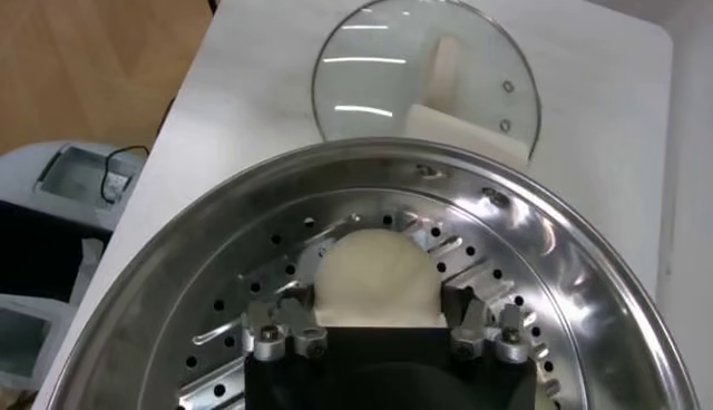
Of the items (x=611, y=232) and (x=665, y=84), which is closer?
(x=611, y=232)

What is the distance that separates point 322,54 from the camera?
1.461 feet

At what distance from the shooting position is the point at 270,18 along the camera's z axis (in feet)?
1.49

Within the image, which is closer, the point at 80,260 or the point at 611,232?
the point at 611,232

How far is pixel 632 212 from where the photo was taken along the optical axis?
1.442 feet

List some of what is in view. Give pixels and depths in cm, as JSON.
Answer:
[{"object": "steamer", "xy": [259, 259], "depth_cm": 25.2}]

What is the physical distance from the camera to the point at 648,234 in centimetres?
43.5

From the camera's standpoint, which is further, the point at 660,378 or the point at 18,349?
the point at 18,349

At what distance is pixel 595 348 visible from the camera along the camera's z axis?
0.22 m

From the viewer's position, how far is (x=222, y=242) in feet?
0.79

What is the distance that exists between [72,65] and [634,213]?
4.932ft

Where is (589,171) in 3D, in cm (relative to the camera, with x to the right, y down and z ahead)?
(28.2, -4.4, 44.6)

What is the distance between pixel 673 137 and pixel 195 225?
22.60 inches

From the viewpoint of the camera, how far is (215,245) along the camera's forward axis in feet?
0.78

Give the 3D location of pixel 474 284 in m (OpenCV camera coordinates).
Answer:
(0.078, 0.054, 0.251)

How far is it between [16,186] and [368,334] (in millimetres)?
1063

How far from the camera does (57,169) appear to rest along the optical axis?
886 millimetres

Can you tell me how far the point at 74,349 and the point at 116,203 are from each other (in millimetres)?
914
